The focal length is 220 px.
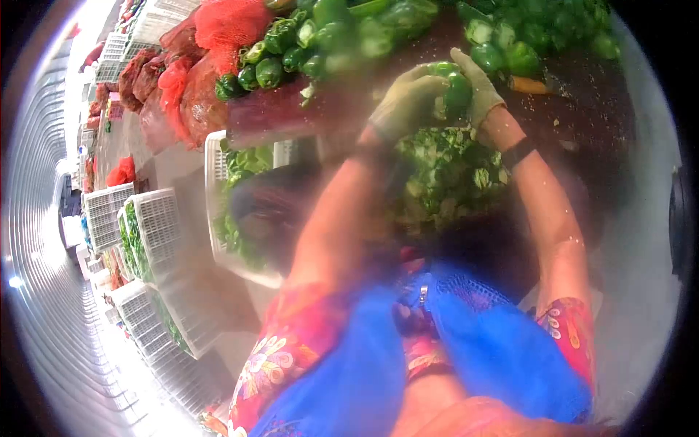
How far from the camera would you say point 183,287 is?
3.206 ft

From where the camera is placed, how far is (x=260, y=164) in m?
0.65

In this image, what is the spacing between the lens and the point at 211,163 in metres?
0.69

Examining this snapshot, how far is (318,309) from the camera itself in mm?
221

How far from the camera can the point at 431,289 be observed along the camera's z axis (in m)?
0.26

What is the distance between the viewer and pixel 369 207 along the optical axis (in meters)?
0.28

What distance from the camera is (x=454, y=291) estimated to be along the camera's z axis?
0.25 meters

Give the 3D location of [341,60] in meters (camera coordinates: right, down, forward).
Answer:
(-0.009, -0.331, 0.370)

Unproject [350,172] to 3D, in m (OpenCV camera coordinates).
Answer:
(0.006, -0.069, 0.302)

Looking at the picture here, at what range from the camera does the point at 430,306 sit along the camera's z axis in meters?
0.22

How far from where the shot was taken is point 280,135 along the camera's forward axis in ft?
1.56

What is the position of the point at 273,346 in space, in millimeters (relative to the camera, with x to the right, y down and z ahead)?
(-69, 117, 181)
